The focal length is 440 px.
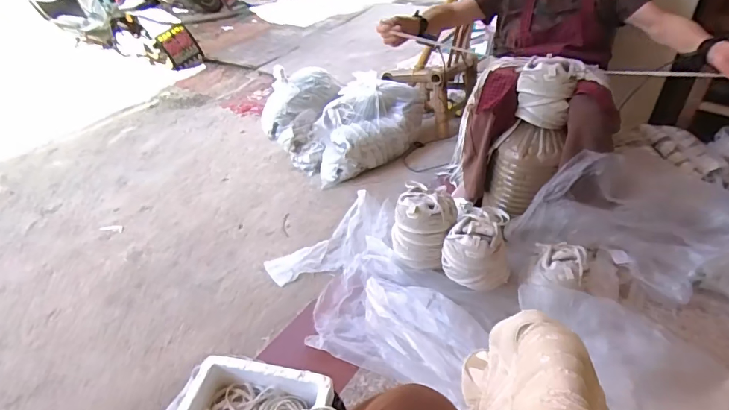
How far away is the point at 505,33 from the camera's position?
4.468 ft

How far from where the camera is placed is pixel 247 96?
2.32 metres

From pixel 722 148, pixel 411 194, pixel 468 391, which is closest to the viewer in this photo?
pixel 468 391

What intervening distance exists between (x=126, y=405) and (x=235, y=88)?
1.74m

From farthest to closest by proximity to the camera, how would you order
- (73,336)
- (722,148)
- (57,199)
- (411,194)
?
1. (57,199)
2. (722,148)
3. (73,336)
4. (411,194)

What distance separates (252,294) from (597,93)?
1032mm

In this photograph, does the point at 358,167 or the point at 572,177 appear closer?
the point at 572,177

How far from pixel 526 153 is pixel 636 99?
0.71 metres

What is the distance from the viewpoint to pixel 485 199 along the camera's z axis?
4.425 feet

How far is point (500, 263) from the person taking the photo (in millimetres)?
1055

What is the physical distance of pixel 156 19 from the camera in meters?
2.25

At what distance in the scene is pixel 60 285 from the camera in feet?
4.37

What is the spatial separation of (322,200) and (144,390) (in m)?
0.80

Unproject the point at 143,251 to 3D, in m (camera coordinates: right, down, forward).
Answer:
(-0.718, 0.151, 1.438)

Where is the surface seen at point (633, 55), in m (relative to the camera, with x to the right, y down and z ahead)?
(0.862, -0.478, 1.416)

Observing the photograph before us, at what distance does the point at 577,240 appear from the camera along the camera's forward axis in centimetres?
114.1

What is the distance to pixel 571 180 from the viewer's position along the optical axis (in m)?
1.10

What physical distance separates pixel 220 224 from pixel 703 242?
1.40 metres

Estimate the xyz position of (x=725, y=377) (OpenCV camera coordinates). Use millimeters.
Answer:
(645, 308, 791)

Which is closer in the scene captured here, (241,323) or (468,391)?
(468,391)

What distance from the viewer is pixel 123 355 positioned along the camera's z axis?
1139mm

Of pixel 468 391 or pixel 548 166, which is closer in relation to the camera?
pixel 468 391

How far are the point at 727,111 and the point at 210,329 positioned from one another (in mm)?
1729
